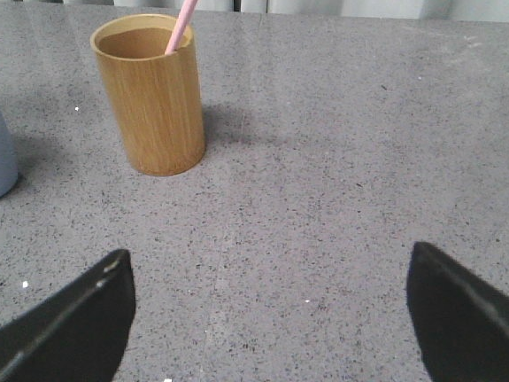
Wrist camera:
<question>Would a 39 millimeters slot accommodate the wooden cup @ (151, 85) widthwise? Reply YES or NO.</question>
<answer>NO.</answer>
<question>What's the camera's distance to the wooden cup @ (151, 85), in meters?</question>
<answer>0.346 meters.</answer>
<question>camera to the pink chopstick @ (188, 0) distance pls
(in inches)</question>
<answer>12.0 inches.</answer>
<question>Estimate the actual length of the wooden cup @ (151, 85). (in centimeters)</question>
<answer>14.7 centimeters.</answer>
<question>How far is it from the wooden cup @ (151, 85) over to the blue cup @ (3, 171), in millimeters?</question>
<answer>163 millimeters.</answer>
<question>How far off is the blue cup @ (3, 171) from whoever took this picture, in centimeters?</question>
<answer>38.9 centimeters.</answer>
